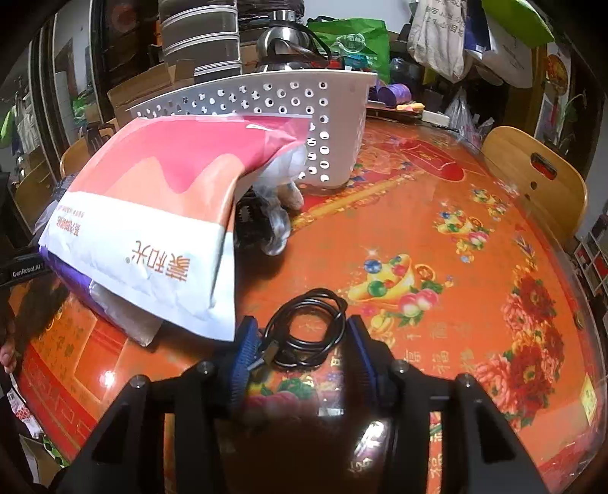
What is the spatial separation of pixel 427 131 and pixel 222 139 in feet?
1.841

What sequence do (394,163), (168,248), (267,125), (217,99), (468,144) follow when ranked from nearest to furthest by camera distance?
(168,248)
(267,125)
(217,99)
(394,163)
(468,144)

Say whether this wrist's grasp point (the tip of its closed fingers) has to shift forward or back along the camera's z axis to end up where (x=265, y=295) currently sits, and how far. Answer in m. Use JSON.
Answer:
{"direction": "forward", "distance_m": 0.026}

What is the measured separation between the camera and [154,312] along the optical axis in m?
0.073

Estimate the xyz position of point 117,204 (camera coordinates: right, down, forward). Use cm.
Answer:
(-8.1, -2.5, 7.7)

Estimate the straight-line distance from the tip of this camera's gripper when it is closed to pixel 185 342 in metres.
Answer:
0.078

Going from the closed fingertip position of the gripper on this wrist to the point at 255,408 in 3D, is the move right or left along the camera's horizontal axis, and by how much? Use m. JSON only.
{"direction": "left", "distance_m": 0.026}

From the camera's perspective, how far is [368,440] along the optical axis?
0.296 feet

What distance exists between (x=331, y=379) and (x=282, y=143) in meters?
0.126

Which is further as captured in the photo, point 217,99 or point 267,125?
point 217,99

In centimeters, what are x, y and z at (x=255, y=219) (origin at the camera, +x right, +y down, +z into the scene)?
(-2.6, -2.3, 12.9)

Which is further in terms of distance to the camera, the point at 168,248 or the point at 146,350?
the point at 146,350

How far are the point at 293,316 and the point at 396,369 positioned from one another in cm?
8.1

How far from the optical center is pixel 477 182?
27.4 cm

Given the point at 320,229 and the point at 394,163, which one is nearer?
the point at 320,229

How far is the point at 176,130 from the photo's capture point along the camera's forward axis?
0.330ft

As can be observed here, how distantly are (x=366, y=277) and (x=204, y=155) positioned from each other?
0.425ft

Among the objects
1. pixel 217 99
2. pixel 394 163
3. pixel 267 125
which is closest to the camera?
pixel 267 125

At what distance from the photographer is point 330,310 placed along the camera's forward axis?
0.139 m

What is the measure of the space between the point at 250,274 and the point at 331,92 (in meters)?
0.157

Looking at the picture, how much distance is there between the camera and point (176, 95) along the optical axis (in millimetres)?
168

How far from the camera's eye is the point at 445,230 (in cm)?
19.5

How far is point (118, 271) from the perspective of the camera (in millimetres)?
72

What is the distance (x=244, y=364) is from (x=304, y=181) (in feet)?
0.622

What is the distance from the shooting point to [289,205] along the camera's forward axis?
0.200 meters

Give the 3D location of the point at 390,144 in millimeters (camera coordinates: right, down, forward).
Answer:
(154, -200, 346)

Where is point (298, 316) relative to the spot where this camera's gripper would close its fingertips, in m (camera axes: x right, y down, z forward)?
(-0.003, -0.002, 0.014)
